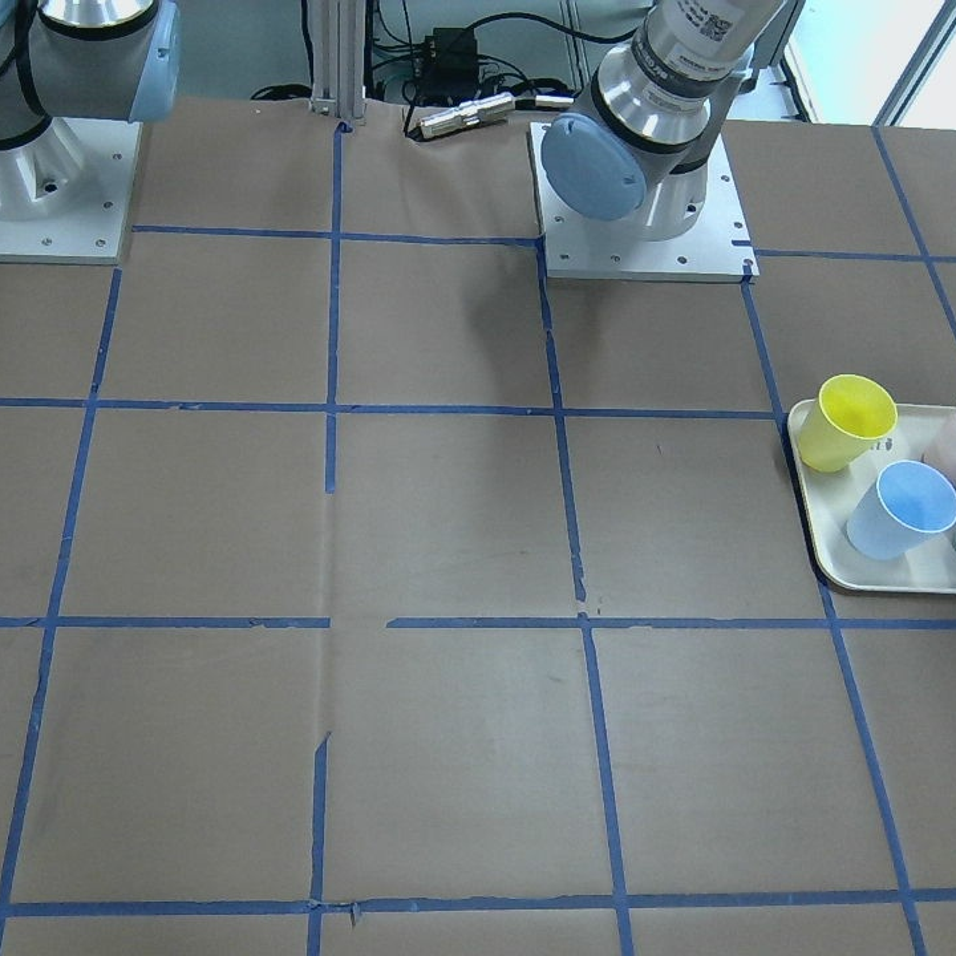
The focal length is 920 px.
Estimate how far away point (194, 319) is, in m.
1.027
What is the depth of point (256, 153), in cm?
115.7
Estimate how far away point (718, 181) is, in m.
1.145
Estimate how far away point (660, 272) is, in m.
1.080
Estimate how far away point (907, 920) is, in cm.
74.7
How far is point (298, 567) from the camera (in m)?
0.874
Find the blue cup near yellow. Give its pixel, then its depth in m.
(879, 526), 0.861 m
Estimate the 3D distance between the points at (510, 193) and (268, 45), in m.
1.444
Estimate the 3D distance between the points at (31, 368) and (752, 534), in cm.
76.5
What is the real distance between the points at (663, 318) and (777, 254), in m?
0.185
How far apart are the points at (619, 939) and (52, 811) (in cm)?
47.1
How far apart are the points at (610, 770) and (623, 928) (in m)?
0.123
